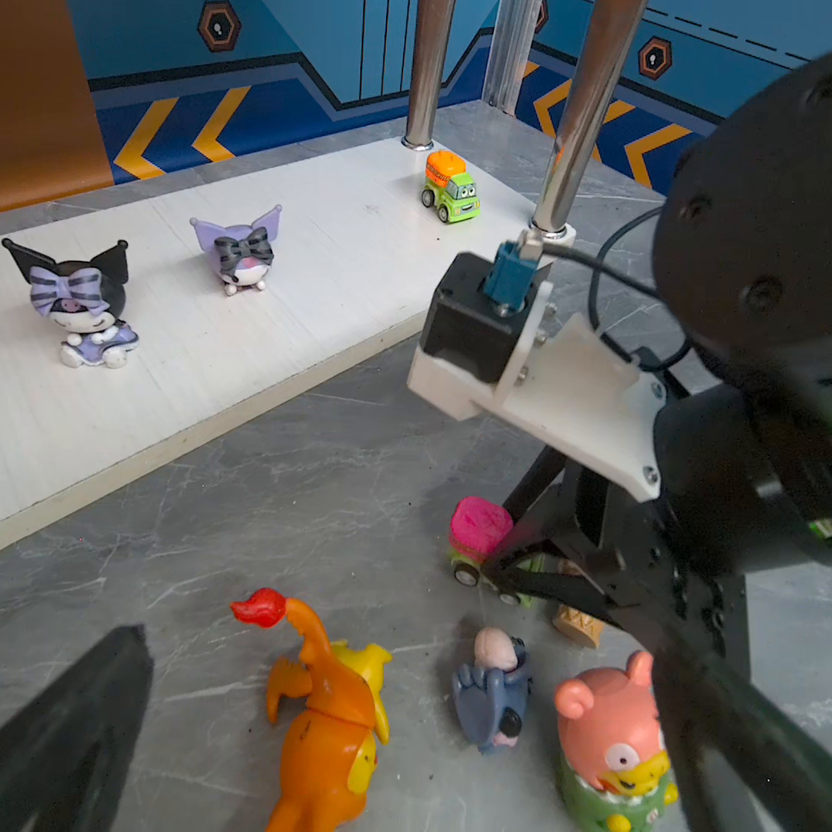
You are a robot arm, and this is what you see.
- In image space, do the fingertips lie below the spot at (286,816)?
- no
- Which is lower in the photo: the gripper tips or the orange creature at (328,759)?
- the orange creature at (328,759)
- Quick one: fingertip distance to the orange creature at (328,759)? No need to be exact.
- 14 centimeters
